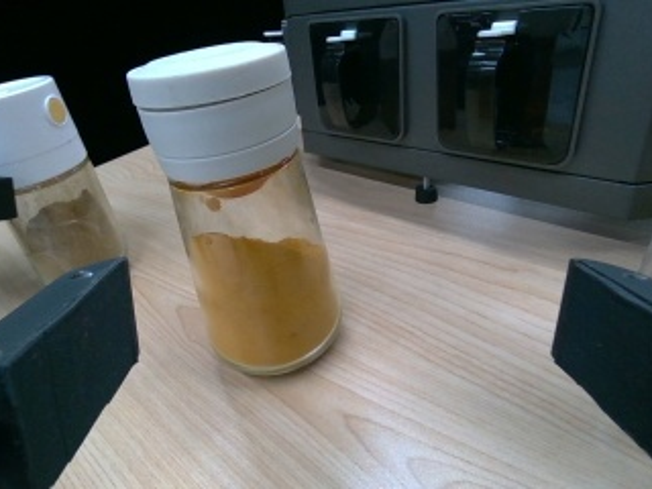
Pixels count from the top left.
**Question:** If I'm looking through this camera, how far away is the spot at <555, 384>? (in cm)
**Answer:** Roughly 17.4 cm.

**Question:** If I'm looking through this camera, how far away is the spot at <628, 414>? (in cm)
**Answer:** Roughly 7.8 cm.

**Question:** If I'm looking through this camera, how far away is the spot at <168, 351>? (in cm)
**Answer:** Roughly 22.1 cm.

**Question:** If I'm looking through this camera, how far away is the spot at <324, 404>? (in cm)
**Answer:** Roughly 18.0 cm.

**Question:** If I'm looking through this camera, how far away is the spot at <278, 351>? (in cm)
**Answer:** Roughly 18.6 cm.

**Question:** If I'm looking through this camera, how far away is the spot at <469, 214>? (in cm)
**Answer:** Roughly 29.5 cm.

